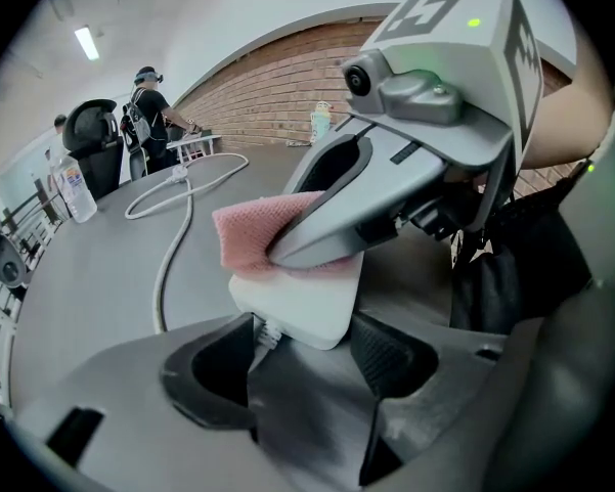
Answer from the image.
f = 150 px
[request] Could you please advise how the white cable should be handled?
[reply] Gently, without yanking or kinking it
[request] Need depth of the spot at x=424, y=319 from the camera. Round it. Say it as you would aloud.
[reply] Four inches
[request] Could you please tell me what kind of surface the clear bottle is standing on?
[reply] A dark grey tabletop
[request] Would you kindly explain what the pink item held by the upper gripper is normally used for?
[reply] It looks like a cloth, which is normally used for wiping and cleaning surfaces.
